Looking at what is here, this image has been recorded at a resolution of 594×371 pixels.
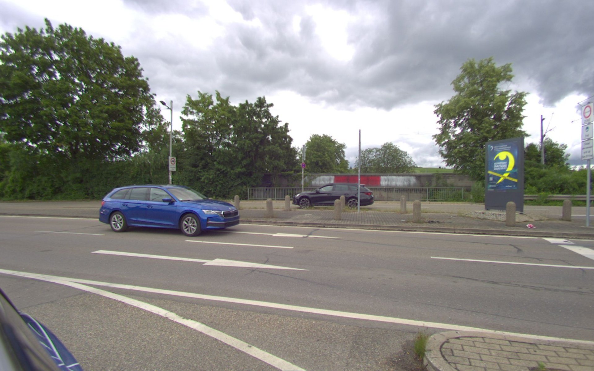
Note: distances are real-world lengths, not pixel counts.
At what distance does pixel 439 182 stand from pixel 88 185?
3279 centimetres

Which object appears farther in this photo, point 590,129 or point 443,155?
point 443,155

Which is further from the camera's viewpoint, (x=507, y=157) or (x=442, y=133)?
(x=442, y=133)

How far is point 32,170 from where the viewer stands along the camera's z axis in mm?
31813

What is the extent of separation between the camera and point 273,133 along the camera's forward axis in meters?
29.5

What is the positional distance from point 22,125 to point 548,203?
141ft

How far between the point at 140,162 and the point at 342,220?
2152 cm

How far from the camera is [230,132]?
25.9 metres

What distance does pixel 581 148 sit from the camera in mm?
9481

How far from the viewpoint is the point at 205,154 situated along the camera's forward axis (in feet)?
87.3

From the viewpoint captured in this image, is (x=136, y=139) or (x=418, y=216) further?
(x=136, y=139)

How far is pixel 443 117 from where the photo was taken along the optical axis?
23.4 m

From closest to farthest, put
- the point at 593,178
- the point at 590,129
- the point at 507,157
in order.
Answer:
1. the point at 590,129
2. the point at 507,157
3. the point at 593,178

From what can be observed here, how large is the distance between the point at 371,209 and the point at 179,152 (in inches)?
777

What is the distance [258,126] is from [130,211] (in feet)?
53.8

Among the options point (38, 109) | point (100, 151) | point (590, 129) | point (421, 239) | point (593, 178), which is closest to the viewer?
point (421, 239)

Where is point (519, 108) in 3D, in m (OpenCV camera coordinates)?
(15.42, -4.99, 20.91)

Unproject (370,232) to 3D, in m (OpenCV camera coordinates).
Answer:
(2.36, 1.40, 9.32)

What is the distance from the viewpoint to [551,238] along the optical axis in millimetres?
8028

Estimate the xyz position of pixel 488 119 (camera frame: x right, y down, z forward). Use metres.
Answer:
(13.37, -4.33, 21.02)

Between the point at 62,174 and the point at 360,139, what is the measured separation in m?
31.6

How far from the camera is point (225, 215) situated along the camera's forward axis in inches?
367

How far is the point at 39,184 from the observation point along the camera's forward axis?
3017 centimetres
